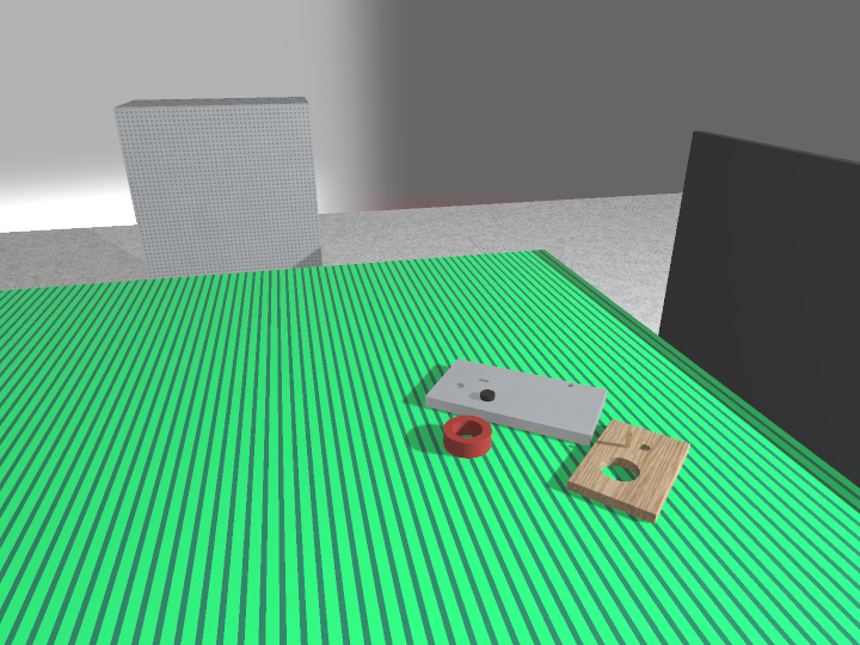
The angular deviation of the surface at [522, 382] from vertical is 90 degrees.
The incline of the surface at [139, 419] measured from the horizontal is 0 degrees.
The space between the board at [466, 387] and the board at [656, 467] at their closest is 0.7 cm.
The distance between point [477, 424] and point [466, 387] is 8.1 cm.
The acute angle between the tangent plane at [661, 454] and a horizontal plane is 0 degrees.
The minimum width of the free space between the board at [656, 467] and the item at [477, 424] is 9.1 cm.
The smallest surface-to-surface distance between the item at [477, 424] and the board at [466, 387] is 2.3 cm.
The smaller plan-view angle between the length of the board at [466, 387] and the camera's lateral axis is 24 degrees.
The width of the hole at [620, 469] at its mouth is 3.7 cm.
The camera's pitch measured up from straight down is 65 degrees.
